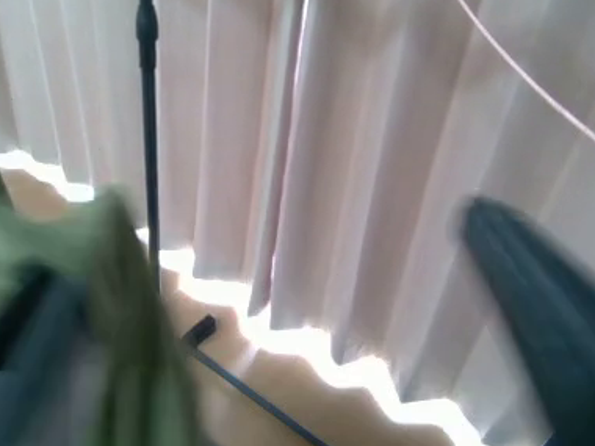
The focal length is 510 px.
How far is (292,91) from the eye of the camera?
3.049ft

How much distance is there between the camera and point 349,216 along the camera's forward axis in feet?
3.296

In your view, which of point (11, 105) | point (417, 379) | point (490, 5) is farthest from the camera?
point (11, 105)

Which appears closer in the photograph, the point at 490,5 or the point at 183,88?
the point at 490,5

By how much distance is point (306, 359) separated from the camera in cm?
119.2

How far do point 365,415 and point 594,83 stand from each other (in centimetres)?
74.4

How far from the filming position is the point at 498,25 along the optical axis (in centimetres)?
74.0

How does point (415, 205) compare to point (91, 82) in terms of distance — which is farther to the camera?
point (91, 82)

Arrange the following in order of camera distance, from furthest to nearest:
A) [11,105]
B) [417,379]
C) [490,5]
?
[11,105]
[417,379]
[490,5]

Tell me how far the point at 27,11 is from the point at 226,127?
593 millimetres

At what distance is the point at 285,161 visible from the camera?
100.9cm

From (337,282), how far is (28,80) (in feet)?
3.053

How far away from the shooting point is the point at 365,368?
45.94 inches

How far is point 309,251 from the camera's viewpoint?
1.091 metres

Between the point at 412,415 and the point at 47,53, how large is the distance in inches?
46.66

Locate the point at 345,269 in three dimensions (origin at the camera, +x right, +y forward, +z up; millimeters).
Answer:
(96, 1061, -96)

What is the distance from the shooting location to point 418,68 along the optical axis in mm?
799

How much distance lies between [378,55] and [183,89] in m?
0.414

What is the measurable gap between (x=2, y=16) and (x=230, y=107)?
67.1cm

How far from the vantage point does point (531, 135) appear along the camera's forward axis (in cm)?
78.7

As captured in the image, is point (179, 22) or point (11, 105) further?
point (11, 105)

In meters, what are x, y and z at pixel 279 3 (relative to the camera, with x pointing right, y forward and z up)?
(-0.032, 0.875, 0.371)

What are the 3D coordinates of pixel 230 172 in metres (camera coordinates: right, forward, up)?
(-0.142, 1.082, 0.106)
